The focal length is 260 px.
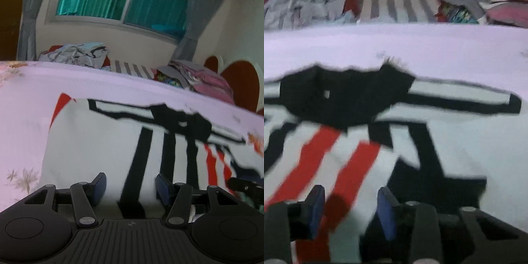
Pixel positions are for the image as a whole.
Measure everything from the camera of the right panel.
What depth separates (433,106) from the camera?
0.253 m

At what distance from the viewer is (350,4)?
1.233 m

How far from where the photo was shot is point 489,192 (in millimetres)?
173

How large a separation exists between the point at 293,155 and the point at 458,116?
6.01 inches

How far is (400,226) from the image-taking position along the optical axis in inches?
3.67

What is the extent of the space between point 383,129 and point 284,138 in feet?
0.284

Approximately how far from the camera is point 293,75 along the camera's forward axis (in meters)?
0.293

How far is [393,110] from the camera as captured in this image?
0.247 metres

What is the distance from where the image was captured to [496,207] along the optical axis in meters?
0.163

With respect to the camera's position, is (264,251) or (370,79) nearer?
(264,251)

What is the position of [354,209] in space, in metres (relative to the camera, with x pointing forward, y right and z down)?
(0.164, -0.026, 0.051)

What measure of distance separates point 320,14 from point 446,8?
0.629m

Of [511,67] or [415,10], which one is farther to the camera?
[415,10]

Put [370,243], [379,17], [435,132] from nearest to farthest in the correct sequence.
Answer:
[370,243]
[435,132]
[379,17]

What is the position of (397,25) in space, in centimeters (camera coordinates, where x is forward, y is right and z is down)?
(41.3, 0.6, -18.0)

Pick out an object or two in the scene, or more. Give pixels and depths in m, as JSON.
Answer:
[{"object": "black collar", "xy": [347, 97], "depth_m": 0.260}]

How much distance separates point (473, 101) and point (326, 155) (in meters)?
0.156

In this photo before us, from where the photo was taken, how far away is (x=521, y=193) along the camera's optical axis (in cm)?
17.0
